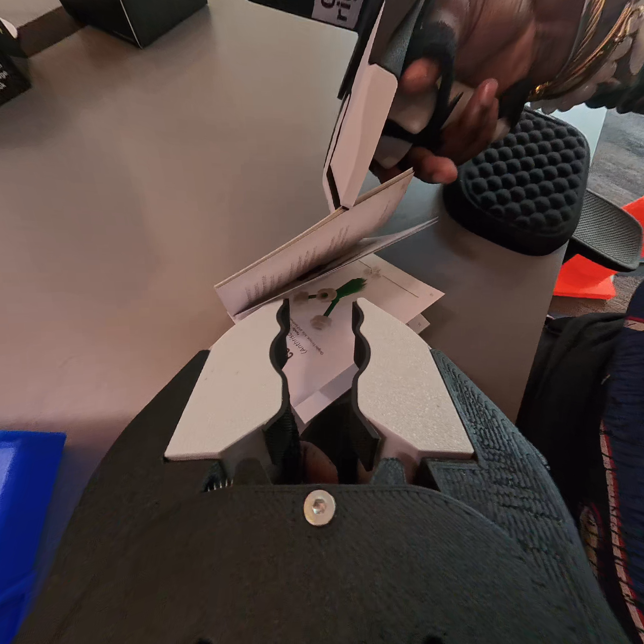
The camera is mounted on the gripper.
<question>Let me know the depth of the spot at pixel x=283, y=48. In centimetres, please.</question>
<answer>Somewhere near 32.2 cm.</answer>
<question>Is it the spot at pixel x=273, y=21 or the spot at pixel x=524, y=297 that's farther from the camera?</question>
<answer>That's the spot at pixel x=273, y=21.</answer>
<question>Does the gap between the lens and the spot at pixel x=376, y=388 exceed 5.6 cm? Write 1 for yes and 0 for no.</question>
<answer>1</answer>
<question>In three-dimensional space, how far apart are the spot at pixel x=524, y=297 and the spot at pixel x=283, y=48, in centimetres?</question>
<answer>Best guess: 38.6 cm.</answer>
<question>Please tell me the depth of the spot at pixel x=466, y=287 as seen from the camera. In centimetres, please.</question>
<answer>23.3 cm, roughly.</answer>
